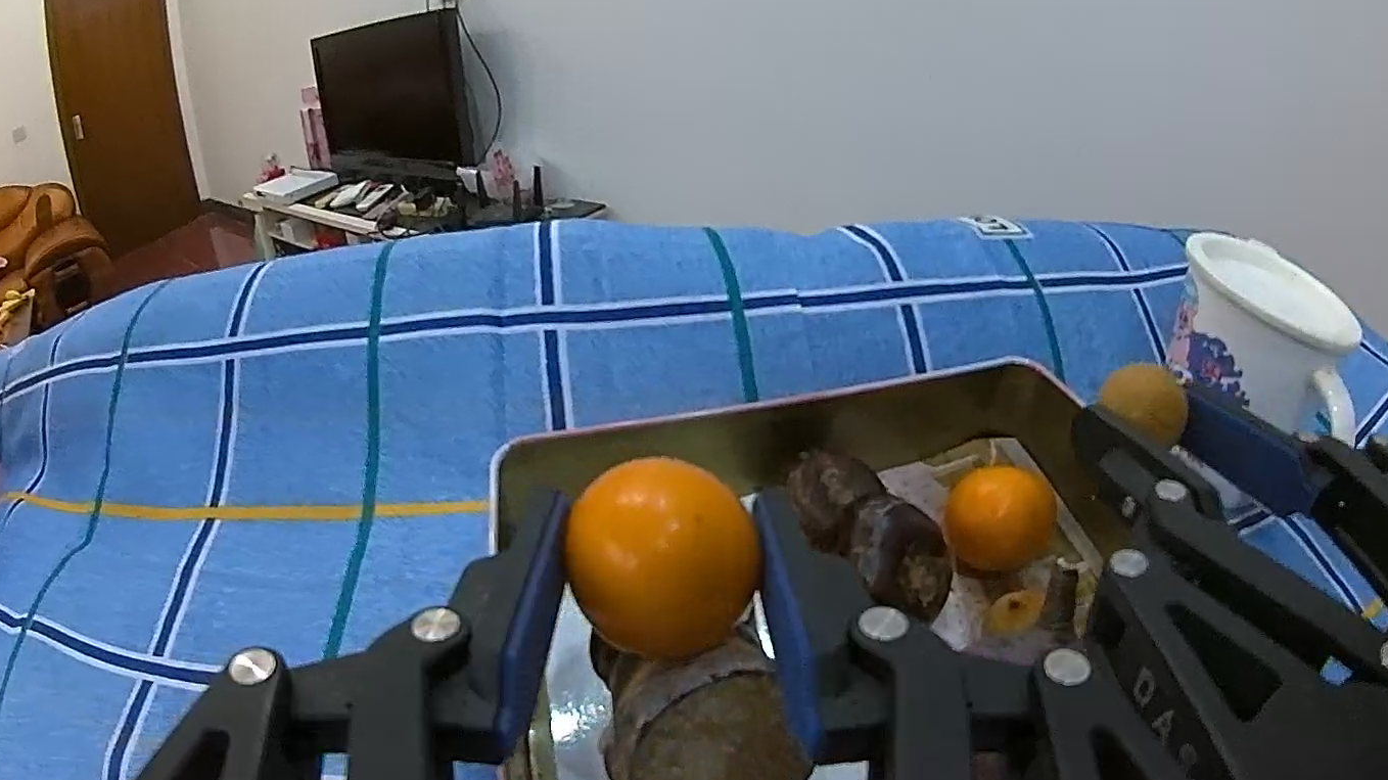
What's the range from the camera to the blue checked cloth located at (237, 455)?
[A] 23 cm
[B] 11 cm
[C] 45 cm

[A]

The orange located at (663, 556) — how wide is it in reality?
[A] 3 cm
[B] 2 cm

[A]

